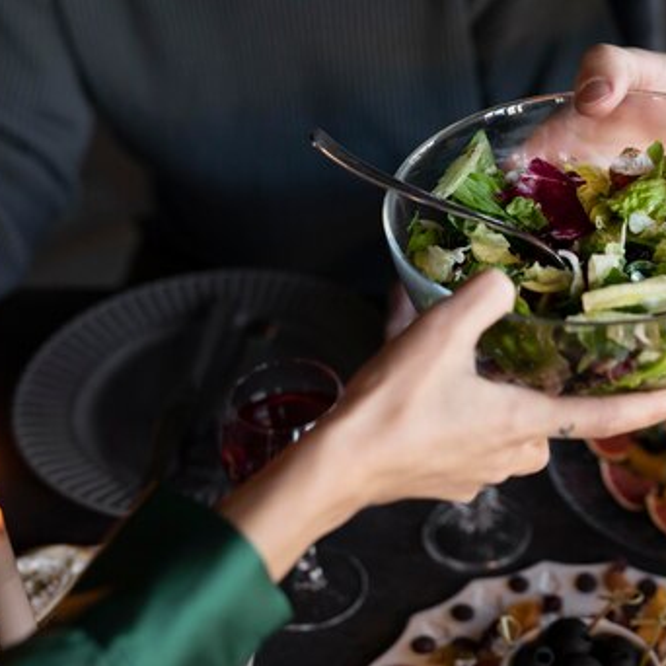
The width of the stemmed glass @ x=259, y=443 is 86 mm.
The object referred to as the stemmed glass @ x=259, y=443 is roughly 171 mm long.
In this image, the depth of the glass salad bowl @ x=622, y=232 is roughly 1181 mm.
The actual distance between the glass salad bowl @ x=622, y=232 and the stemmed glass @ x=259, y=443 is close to 285 mm.
